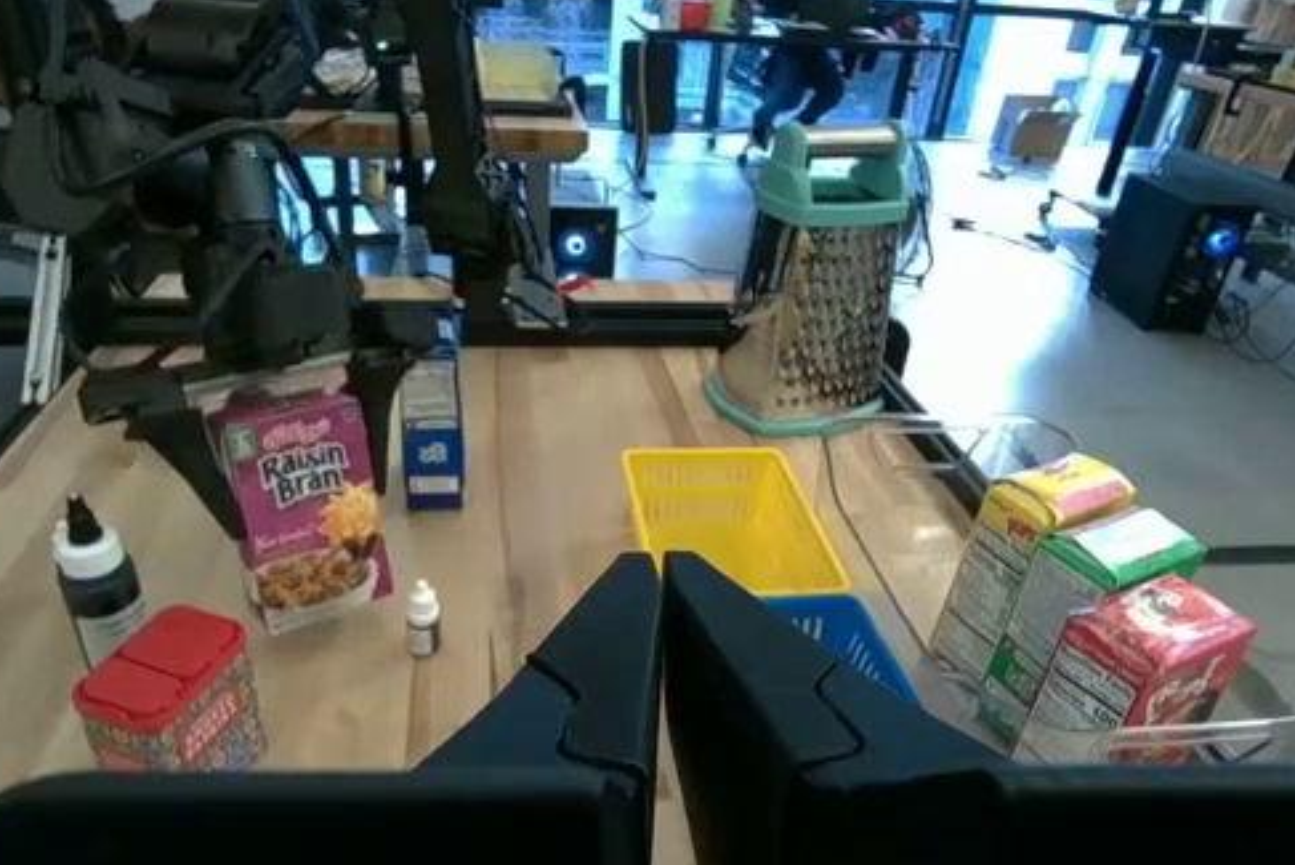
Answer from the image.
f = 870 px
**From what you can see, is the pink Raisin Bran carton at <288, 437> narrow enough to fit between fingers opened to 10 centimeters? Yes or no?**
Yes.

**Going by the photo, to move the yellow tray at <719, 499> to where the pink Raisin Bran carton at <288, 437> is, would you go right or left?**
Left.

**Where is the box at <1150, 656> relative to the pink Raisin Bran carton at <288, 437> in the image, left or right?**
Right.

**In the image, should the box at <1150, 656> move up or down to reach the pink Raisin Bran carton at <288, 437>?**
Up.

**Down or up in the picture: which way must the box at <1150, 656> go to end up at the yellow tray at <719, 499>?**
Up.

